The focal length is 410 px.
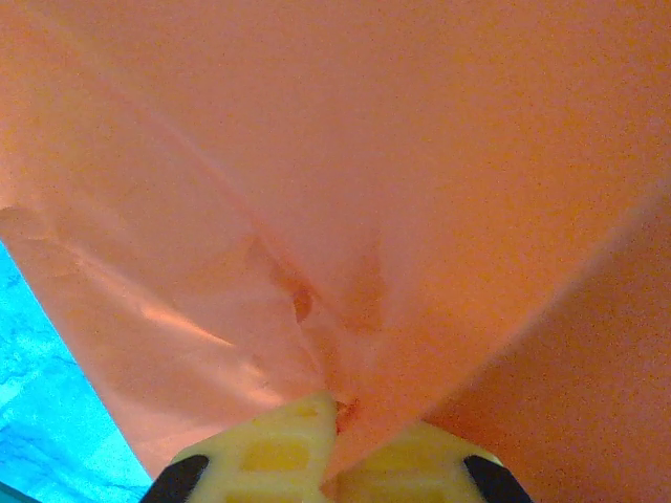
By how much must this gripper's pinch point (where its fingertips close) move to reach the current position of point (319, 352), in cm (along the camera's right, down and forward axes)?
(-0.5, -1.1, 1.3)

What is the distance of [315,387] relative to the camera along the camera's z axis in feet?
0.367

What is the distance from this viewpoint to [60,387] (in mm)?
160

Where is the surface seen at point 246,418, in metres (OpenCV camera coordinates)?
(-0.027, 0.050, 0.125)

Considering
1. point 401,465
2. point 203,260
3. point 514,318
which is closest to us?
point 401,465

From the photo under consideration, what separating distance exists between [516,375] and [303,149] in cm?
6.8

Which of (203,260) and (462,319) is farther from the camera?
(203,260)

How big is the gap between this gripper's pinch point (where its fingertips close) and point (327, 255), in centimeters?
3.7

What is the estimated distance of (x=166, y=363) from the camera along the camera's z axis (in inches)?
5.08

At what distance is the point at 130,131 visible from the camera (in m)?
0.109

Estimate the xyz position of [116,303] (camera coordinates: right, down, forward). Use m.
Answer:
(-0.069, 0.015, 0.129)

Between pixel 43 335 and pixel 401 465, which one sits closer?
pixel 401 465

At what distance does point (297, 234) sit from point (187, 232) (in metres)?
0.033

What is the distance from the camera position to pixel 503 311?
87 millimetres

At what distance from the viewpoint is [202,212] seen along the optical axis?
0.356ft

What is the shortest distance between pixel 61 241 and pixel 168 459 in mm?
83

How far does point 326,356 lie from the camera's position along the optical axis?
105 mm

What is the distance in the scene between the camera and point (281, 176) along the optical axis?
0.098 m

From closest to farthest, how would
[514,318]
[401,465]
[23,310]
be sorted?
[401,465] → [514,318] → [23,310]

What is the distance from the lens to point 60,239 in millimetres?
129

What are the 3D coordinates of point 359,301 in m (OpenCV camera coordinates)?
(0.006, 0.011, 0.101)

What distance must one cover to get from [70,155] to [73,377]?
0.278ft

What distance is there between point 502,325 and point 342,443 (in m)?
0.042

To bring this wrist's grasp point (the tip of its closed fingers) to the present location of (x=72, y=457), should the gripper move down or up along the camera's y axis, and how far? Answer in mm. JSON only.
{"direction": "down", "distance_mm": 53}

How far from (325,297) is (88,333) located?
89mm

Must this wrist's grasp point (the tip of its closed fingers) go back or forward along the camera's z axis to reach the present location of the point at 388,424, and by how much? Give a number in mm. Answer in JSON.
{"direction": "back", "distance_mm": 18}
